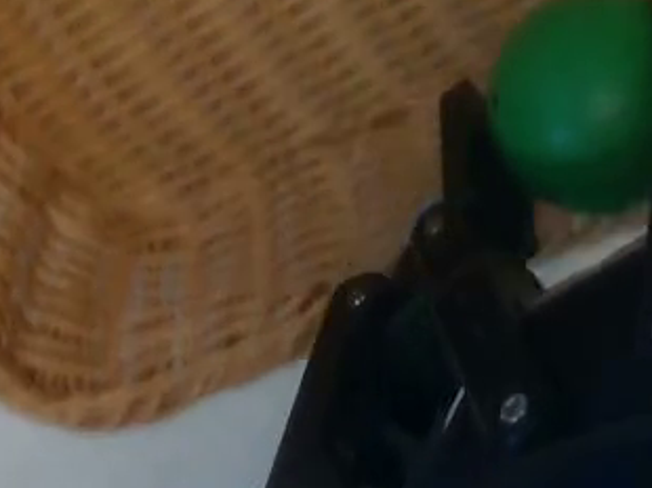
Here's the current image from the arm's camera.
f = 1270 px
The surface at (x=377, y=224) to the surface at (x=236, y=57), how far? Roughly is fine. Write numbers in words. fifty-nine millimetres
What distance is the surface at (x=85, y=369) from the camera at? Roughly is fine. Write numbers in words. three hundred sixty millimetres
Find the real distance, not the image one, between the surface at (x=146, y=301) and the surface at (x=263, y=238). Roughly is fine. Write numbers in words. forty millimetres
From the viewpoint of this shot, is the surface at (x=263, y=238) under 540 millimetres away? yes
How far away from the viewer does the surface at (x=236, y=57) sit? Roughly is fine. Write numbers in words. three hundred forty-four millimetres
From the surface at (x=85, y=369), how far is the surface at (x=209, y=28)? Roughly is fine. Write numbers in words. one hundred millimetres
